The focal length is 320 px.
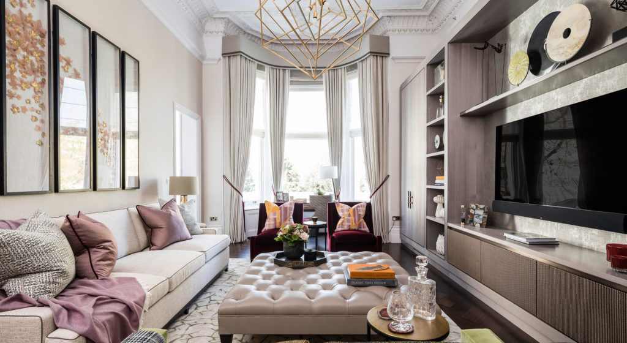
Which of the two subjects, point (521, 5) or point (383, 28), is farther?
point (383, 28)

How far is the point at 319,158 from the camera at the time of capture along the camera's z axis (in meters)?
6.57

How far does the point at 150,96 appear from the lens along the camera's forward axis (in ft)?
12.9

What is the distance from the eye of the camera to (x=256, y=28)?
5.89 meters

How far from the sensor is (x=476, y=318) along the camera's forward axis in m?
2.62

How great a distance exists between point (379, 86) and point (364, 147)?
3.63ft

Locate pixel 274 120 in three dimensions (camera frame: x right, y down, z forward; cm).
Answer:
(-74, -96, 605)

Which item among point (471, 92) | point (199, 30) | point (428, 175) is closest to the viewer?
point (471, 92)

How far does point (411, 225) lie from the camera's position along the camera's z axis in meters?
5.01

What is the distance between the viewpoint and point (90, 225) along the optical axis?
2193 millimetres

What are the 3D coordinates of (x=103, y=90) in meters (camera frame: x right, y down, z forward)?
(-1.99, -0.76, 3.03)

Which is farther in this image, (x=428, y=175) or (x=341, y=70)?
(x=341, y=70)

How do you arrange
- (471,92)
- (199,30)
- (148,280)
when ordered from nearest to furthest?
(148,280)
(471,92)
(199,30)

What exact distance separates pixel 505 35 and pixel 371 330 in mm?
3280

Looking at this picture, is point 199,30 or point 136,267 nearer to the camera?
point 136,267

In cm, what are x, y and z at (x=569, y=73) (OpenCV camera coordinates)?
(184, -71, 229)

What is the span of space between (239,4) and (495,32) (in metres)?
3.81

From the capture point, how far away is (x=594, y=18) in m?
2.33

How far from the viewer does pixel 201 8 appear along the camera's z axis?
5.13m

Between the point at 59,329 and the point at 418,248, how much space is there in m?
4.21

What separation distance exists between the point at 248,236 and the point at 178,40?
11.3 ft

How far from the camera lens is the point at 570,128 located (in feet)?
7.75

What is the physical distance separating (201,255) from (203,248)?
0.58 ft
